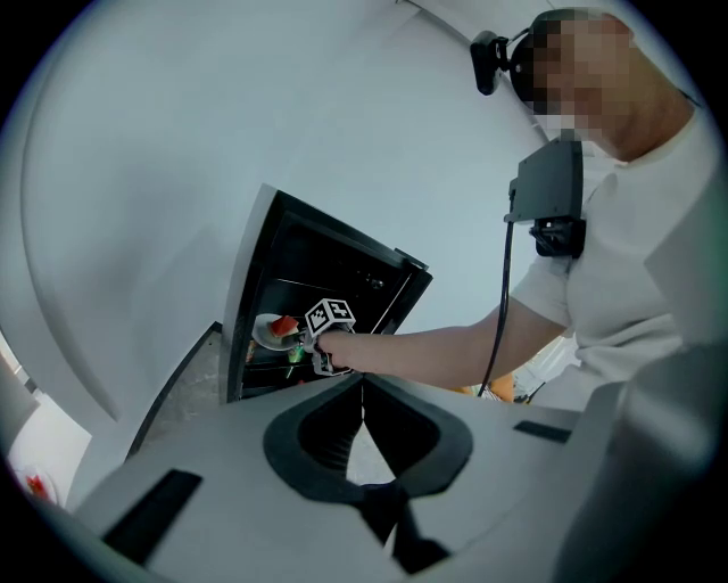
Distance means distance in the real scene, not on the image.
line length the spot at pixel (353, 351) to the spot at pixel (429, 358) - 13.8cm
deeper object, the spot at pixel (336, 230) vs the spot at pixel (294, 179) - the spot at pixel (294, 179)
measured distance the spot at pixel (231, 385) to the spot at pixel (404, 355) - 42.2cm
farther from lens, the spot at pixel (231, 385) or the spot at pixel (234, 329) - the spot at pixel (231, 385)
